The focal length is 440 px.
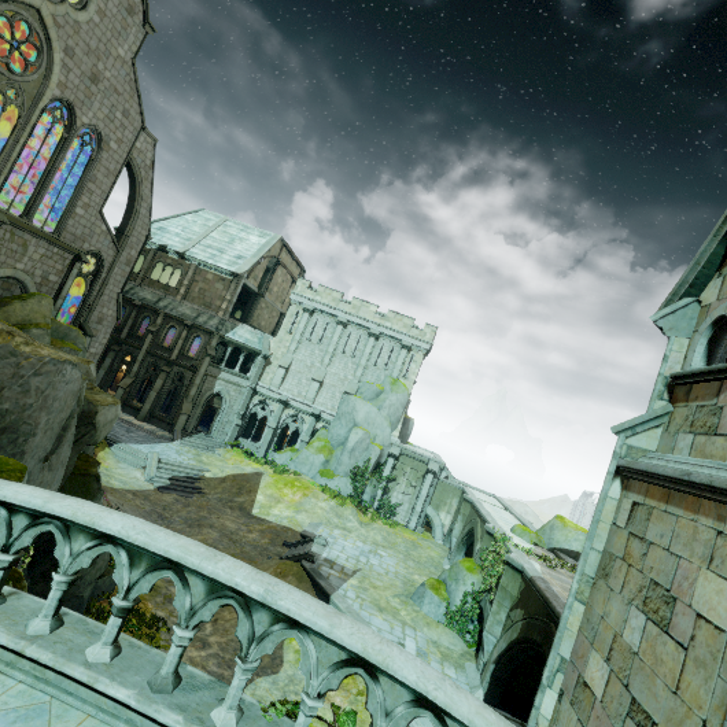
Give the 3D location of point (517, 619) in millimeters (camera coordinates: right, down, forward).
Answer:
(5527, 9126, 16036)

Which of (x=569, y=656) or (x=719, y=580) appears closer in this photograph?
(x=719, y=580)

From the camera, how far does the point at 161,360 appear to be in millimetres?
37665

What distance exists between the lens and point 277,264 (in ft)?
150

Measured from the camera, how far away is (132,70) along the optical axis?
26421 millimetres

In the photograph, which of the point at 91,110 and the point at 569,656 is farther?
the point at 91,110

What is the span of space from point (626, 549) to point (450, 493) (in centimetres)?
3196

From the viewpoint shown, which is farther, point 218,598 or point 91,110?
point 91,110

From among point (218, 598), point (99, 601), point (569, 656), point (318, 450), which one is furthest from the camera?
point (318, 450)

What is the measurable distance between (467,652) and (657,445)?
17.1m

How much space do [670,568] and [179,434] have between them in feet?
118

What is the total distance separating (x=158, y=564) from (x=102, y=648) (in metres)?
0.89

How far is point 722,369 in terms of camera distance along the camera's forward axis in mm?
6111

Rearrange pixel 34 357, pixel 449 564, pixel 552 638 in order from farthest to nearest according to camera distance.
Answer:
1. pixel 449 564
2. pixel 552 638
3. pixel 34 357

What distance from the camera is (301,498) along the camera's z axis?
31.8 meters

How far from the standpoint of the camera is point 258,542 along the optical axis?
82.7 ft

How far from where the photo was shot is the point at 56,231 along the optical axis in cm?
2607

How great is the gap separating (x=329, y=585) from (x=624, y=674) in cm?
1737

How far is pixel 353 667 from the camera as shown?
13.5 feet

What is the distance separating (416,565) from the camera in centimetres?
2905

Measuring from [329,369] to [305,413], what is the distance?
14.7ft

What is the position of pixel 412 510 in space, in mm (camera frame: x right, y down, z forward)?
(4070, 12248, 37182)

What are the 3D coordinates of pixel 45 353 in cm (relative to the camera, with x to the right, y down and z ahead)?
(-733, -26, 1024)
